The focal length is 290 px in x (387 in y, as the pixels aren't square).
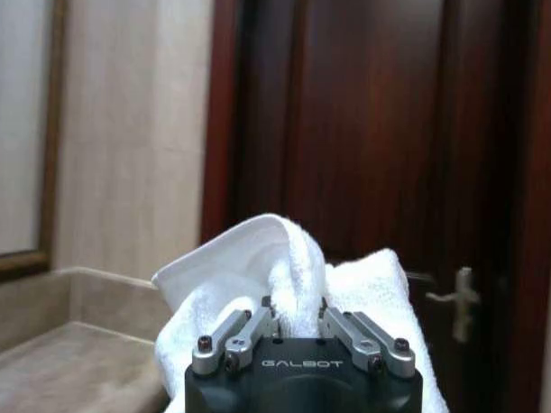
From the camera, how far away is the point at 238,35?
0.769 meters

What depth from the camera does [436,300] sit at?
2.473ft

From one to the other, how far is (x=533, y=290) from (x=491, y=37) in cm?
46.3

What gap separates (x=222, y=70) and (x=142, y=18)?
0.286 m

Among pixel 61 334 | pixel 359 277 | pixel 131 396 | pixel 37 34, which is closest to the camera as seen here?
pixel 359 277

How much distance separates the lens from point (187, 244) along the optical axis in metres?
0.782

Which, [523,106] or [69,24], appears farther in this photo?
[69,24]

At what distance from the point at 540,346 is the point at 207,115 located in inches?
33.30

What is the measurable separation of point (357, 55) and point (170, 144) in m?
0.540

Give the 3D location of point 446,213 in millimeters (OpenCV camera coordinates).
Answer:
(441, 13, 751)

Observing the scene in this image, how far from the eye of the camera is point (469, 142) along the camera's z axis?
2.423ft

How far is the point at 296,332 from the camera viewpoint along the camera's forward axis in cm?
16.8

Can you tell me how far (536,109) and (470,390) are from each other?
0.511 m

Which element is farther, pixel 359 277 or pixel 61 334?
pixel 61 334

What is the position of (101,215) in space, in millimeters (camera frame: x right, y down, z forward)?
(-495, 20, 838)

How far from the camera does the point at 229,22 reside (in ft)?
2.469

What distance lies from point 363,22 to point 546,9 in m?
0.381

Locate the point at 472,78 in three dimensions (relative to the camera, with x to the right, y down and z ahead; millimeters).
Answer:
(499, -242, 736)

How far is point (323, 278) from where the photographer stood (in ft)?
0.641

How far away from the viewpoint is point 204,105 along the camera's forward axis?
792 millimetres

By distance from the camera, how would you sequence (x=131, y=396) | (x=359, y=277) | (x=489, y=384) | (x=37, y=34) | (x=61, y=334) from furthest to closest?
1. (x=37, y=34)
2. (x=61, y=334)
3. (x=489, y=384)
4. (x=131, y=396)
5. (x=359, y=277)

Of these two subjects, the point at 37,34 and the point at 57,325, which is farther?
the point at 37,34

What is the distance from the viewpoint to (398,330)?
6.86 inches
